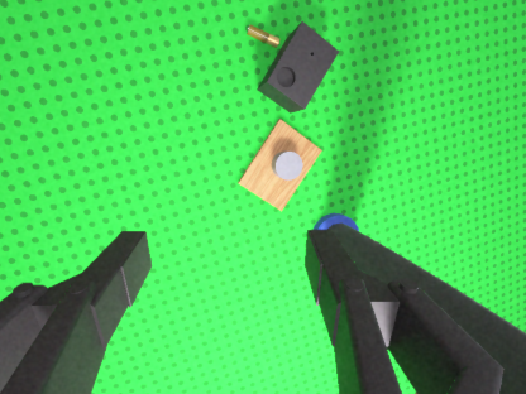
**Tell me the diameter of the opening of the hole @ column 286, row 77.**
2.7 cm

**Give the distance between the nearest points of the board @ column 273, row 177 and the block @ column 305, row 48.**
1.9 cm

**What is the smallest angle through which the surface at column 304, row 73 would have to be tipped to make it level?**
0°

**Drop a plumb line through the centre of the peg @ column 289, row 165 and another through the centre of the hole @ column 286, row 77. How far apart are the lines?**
12.8 cm

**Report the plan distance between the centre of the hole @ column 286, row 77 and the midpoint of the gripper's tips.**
17.9 cm

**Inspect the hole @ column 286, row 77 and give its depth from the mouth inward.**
0.9 cm

